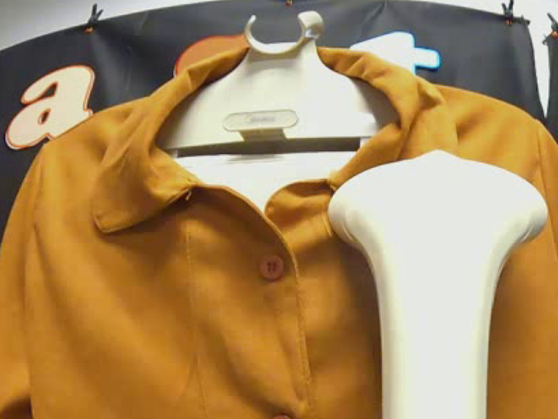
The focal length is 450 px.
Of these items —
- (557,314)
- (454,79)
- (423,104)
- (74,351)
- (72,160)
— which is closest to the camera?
(557,314)

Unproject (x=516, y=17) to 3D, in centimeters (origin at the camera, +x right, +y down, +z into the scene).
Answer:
(60.7, -70.5, 109.0)

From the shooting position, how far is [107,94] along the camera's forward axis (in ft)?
3.245

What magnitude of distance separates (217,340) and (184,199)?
0.101 m

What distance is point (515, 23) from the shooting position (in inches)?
42.85

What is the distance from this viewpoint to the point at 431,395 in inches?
3.96

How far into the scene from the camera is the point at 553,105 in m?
0.986

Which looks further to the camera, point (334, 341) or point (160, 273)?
point (160, 273)

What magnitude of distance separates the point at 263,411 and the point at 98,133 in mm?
273

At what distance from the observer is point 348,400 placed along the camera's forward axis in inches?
8.95

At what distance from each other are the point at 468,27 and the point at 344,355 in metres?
1.160

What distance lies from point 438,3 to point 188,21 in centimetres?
66.1

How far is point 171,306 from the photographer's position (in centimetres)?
26.7

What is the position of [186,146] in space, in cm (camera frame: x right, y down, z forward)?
(-6.9, -5.4, 32.0)

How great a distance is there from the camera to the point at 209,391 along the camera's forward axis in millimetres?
244

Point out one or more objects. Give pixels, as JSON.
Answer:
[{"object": "steamer", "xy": [434, 352]}]

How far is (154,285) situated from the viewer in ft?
0.898

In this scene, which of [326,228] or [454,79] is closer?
[326,228]
